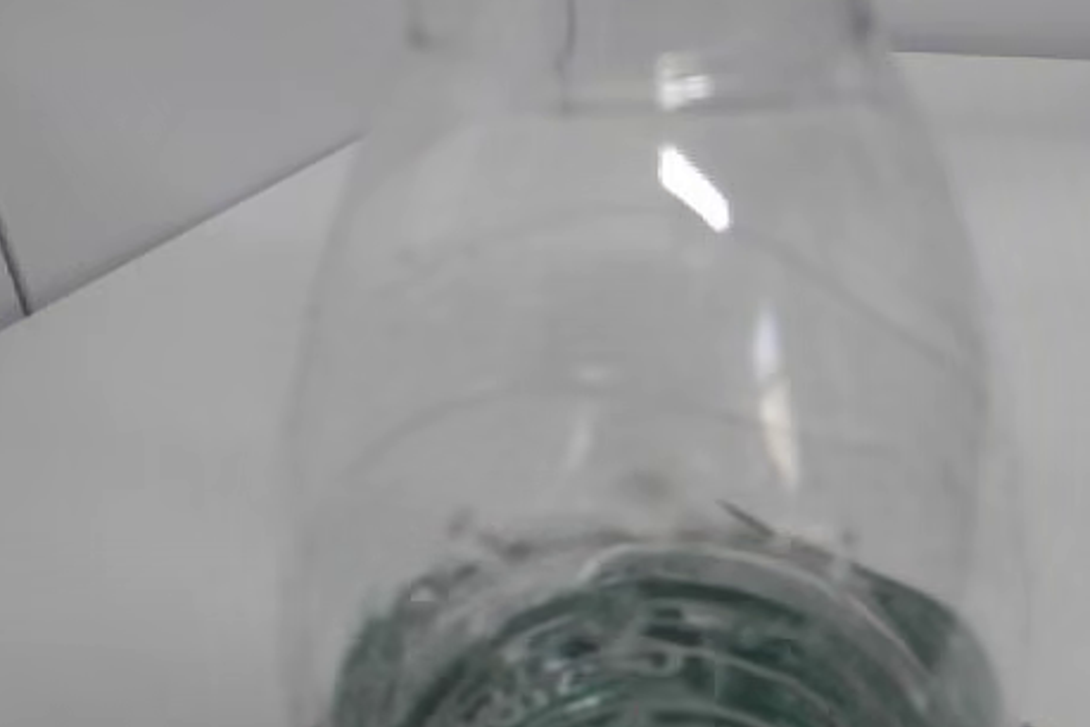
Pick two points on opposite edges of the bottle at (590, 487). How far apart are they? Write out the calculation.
Real size ≈ 17.8 cm
Endpoints: (293, 487), (1008, 487)
Size in the image = 1008 − 293 = 715 px
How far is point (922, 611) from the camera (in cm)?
24.5
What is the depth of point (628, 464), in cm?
29.3
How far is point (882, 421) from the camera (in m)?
0.307
